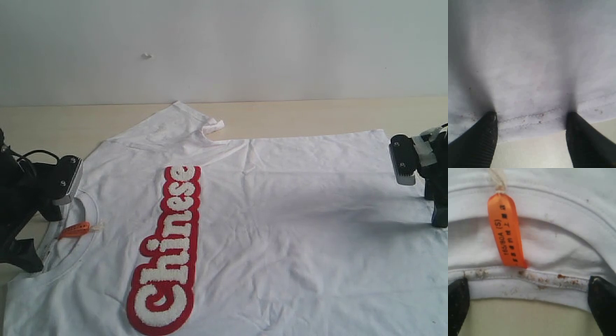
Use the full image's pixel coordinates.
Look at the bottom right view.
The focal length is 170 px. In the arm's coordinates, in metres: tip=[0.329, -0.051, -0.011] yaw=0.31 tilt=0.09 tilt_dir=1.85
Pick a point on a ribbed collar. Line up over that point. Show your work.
Ribbed collar: pixel (530, 288)
Spot straight below the gripper: (528, 288)
Offset right in the picture ≈ 0.002 m
Offset up in the picture ≈ -0.001 m
Picture right, in the arm's axes = (cos(yaw), sin(yaw)) = (cos(0.31), sin(0.31)) = (0.952, 0.305)
Picture up, in the arm's axes = (-sin(yaw), cos(yaw)) = (-0.305, 0.952)
Move = offset right × picture right + offset up × picture up = 0.002 × (0.952, 0.305) + (-0.001) × (-0.305, 0.952) = (0.002, 0.000) m
Goal = tip + move = (0.329, -0.051) + (0.002, 0.000) = (0.331, -0.051) m
Distance to move = √(0.002² + 0.000²) = 0.002 m
Lined up before moving (within 0.02 m)? 0.002 < 0.02, so yes
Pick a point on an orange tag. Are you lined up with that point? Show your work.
Orange tag: pixel (506, 230)
Spot straight below the gripper: (528, 288)
Offset right in the picture ≈ -0.012 m
Offset up in the picture ≈ 0.044 m
Picture right, in the arm's axes = (cos(yaw), sin(yaw)) = (cos(0.31), sin(0.31)) = (0.952, 0.305)
Picture up, in the arm's axes = (-sin(yaw), cos(yaw)) = (-0.305, 0.952)
Move = offset right × picture right + offset up × picture up = -0.012 × (0.952, 0.305) + 0.044 × (-0.305, 0.952) = (-0.025, 0.038) m
Goal = tip + move = (0.329, -0.051) + (-0.025, 0.038) = (0.304, -0.013) m
Distance to move = √((-0.025)² + 0.038²) = 0.045 m
Lined up (within 0.02 m)? 0.045 ≥ 0.02, so no
